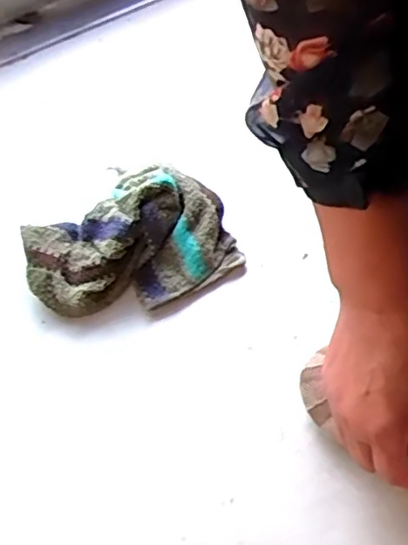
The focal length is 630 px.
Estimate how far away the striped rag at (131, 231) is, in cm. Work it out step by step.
Opposite edges: (29, 289), (222, 201)
Actual span ~ 18.8 cm
Span in pixels = sqrt((222 - 29)**2 + (289 - 201)**2) = 212 px
Distance = focal length * actual span / span in pixels = 630 * 18.8 / 212 = 55.9 cm
